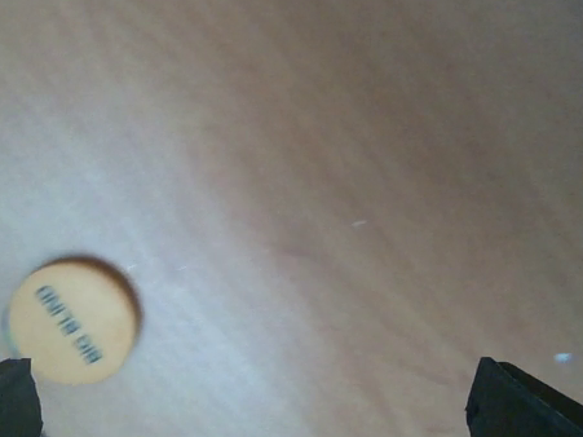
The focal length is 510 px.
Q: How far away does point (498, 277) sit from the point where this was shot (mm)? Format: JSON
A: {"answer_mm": 192}
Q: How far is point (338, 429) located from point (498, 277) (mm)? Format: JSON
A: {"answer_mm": 86}
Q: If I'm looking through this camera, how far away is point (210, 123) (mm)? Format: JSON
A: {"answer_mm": 175}
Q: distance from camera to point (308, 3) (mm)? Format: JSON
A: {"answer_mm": 167}
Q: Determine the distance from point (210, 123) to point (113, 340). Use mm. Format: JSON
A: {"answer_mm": 90}
